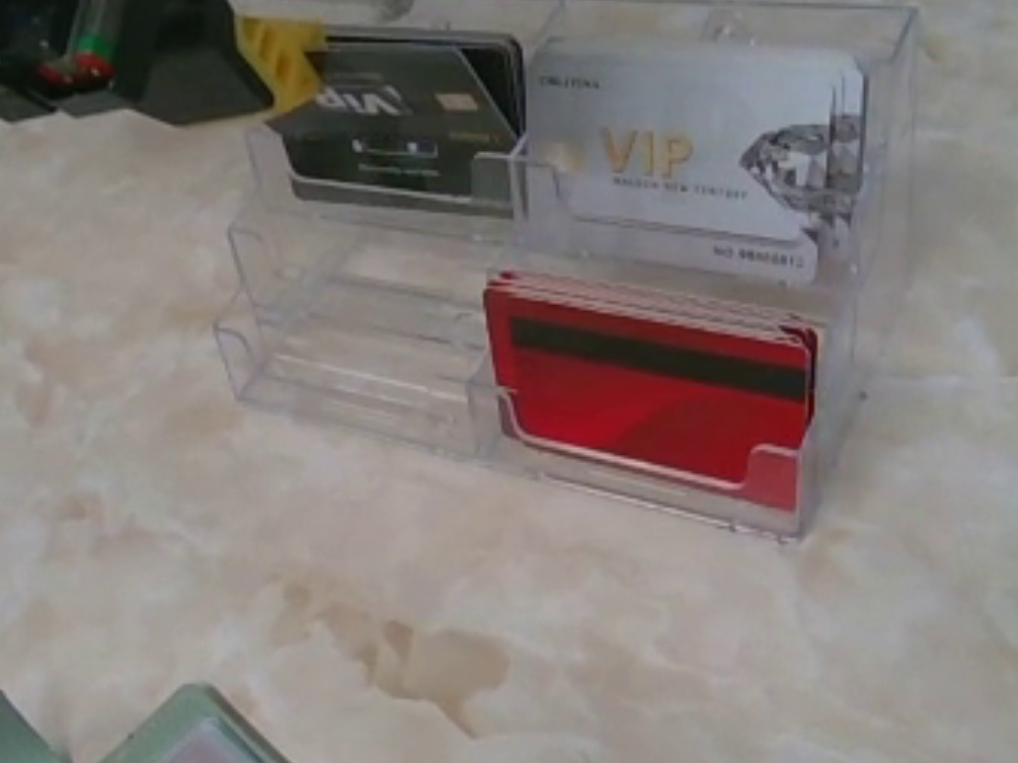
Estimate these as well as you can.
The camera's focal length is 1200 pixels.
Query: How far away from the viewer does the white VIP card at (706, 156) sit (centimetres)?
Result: 31.8
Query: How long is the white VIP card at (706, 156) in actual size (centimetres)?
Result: 9.1
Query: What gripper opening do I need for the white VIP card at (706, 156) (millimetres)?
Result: 59
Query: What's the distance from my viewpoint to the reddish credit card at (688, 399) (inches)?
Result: 12.6
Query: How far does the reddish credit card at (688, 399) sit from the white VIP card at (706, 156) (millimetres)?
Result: 65
